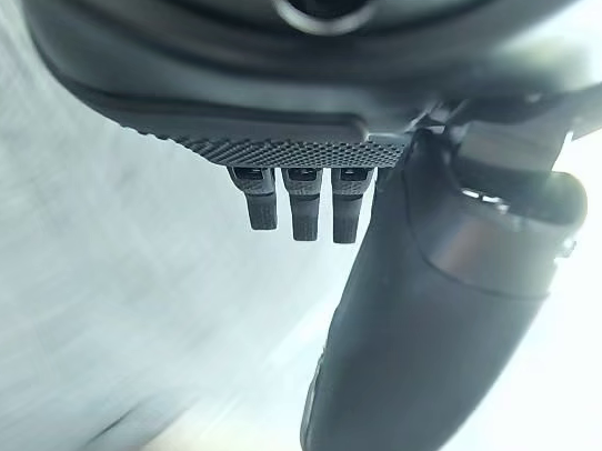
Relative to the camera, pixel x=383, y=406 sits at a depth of 79 millimetres.
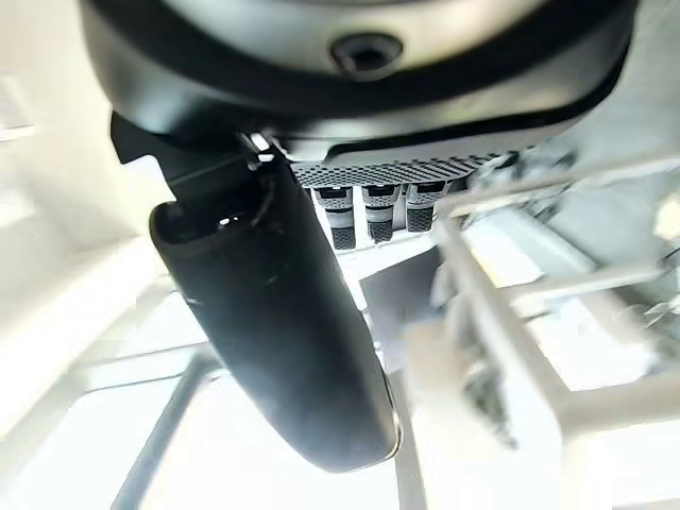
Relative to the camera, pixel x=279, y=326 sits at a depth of 74 millimetres.
